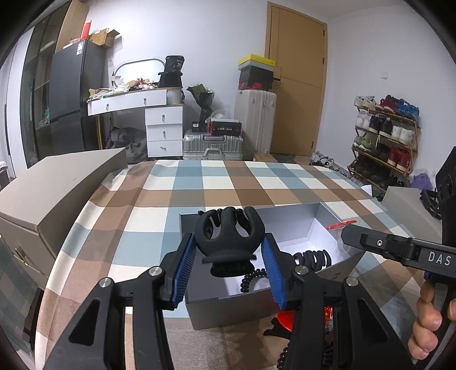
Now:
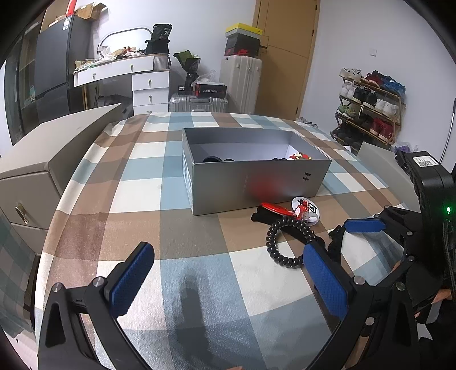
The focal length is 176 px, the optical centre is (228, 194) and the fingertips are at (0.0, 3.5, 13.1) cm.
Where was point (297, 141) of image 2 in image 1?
[323, 213]
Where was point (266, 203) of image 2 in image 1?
[284, 314]
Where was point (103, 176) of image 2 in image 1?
[94, 253]
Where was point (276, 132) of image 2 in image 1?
[299, 205]
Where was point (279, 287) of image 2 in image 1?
out of view
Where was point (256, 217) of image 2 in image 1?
[270, 333]
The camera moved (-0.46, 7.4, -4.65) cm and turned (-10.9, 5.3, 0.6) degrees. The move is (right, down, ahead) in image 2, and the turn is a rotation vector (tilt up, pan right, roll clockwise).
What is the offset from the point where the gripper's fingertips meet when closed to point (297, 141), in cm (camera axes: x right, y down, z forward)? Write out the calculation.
Same point in image 1: (323, 213)
Lens distortion: too large to triangulate
Depth ≈ 26.5 cm
Right of the camera ≈ 11.4 cm
Down from the camera ≈ -8.8 cm
From the fingertips = (right, down, depth) − fingertips = (11.4, -8.8, 26.5) − (0.0, 3.5, 13.1) = (11.4, -12.3, 13.4) cm
Would the fingertips close on that exact spot? no
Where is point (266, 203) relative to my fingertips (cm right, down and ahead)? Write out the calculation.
Same point in image 1: (284, 314)
Lens distortion: too large to triangulate
Depth ≈ 20.0 cm
Right of the camera ≈ 4.5 cm
Down from the camera ≈ 1.0 cm
From the fingertips = (right, down, depth) − fingertips = (4.5, 1.0, 20.0) − (0.0, 3.5, 13.1) = (4.5, -2.5, 6.9) cm
Would the fingertips close on that exact spot? no
